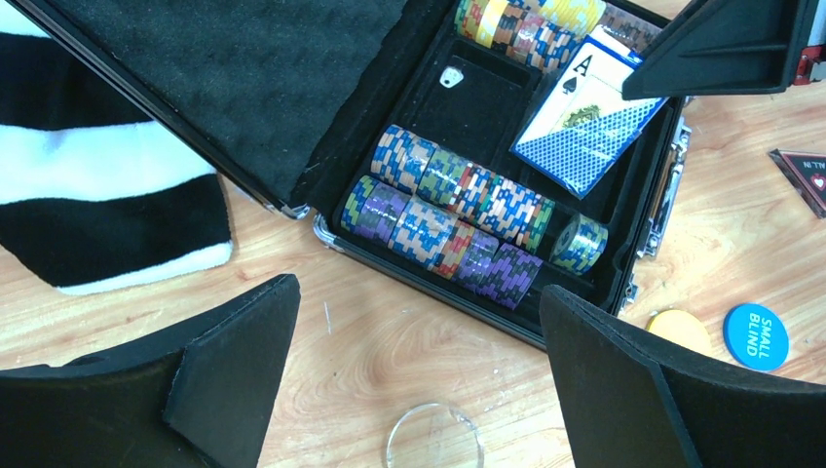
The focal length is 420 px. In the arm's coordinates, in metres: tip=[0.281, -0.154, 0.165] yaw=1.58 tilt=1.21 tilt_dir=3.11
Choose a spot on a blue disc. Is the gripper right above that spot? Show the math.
Blue disc: at (755, 335)
Going straight down, the gripper lands at: (397, 335)
Offset right in the picture ≈ 0.273 m
Offset up in the picture ≈ 0.005 m
Picture right, in the arm's axes = (cos(yaw), sin(yaw)) = (cos(1.58), sin(1.58)) = (-0.009, 1.000)
Picture up, in the arm's axes = (-sin(yaw), cos(yaw)) = (-1.000, -0.009)
Move = offset right · picture right + offset up · picture up = 0.273 · (-0.009, 1.000) + 0.005 · (-1.000, -0.009) = (-0.007, 0.273) m
Target = tip + move = (0.281, -0.154) + (-0.007, 0.273) = (0.274, 0.119) m
Length of the move = √((-0.007)² + 0.273²) = 0.273 m
Lined up (within 0.02 m)? 0.273 ≥ 0.02, so no
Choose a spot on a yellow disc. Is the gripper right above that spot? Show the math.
Yellow disc: at (675, 326)
Going straight down, the gripper lands at: (397, 335)
Offset right in the picture ≈ 0.209 m
Offset up in the picture ≈ 0.011 m
Picture right, in the arm's axes = (cos(yaw), sin(yaw)) = (cos(1.58), sin(1.58)) = (-0.009, 1.000)
Picture up, in the arm's axes = (-sin(yaw), cos(yaw)) = (-1.000, -0.009)
Move = offset right · picture right + offset up · picture up = 0.209 · (-0.009, 1.000) + 0.011 · (-1.000, -0.009) = (-0.013, 0.209) m
Target = tip + move = (0.281, -0.154) + (-0.013, 0.209) = (0.268, 0.055) m
Length of the move = √((-0.013)² + 0.209²) = 0.209 m
Lined up (within 0.02 m)? 0.209 ≥ 0.02, so no
